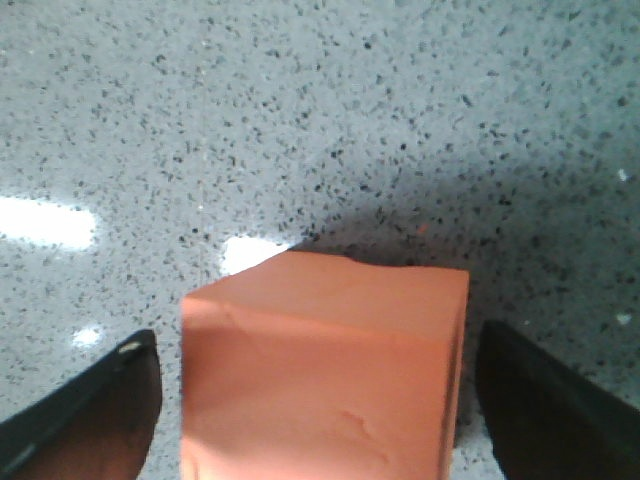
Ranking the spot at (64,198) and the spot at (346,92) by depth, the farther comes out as the spot at (64,198).
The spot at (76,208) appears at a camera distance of 20 centimeters.
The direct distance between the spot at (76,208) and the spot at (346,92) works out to 12 centimeters.
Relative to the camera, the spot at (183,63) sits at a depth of 17 centimeters.
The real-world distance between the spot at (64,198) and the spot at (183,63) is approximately 8 centimeters.
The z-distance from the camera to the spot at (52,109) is 20 centimeters.
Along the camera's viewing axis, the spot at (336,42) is 15 centimeters out.
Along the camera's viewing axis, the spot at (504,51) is 14 centimeters out.
